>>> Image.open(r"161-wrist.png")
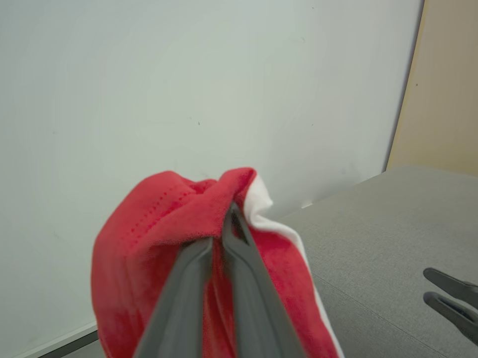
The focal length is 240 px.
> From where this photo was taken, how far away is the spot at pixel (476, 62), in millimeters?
Approximately 1252 millimeters.
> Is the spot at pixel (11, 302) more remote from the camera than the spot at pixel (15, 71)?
Yes.
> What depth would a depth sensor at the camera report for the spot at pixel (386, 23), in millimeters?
That's 1201 millimeters.
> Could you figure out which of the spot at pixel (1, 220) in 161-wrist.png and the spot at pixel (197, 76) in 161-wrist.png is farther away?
Farther: the spot at pixel (197, 76) in 161-wrist.png
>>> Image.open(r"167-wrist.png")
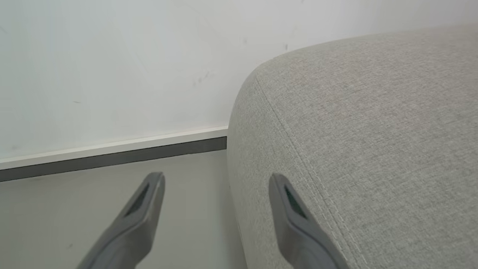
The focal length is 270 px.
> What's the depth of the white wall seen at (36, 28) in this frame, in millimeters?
Somewhere near 487 millimeters.
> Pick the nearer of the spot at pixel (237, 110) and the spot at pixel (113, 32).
That's the spot at pixel (237, 110).
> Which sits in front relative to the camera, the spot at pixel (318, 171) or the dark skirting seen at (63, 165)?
It's the spot at pixel (318, 171).
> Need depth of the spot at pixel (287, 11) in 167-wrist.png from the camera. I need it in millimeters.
Roughly 562 millimeters from the viewpoint.
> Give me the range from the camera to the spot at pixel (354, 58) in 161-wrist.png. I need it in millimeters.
The spot at pixel (354, 58) in 161-wrist.png sits about 1113 millimeters away.
